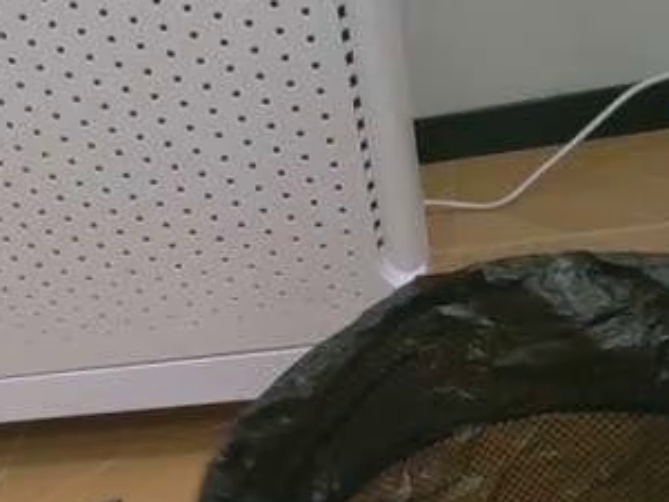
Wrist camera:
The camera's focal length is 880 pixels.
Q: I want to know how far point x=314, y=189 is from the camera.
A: 57 centimetres.
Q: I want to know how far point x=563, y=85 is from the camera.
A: 109 centimetres.
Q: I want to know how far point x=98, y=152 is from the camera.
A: 56 centimetres.
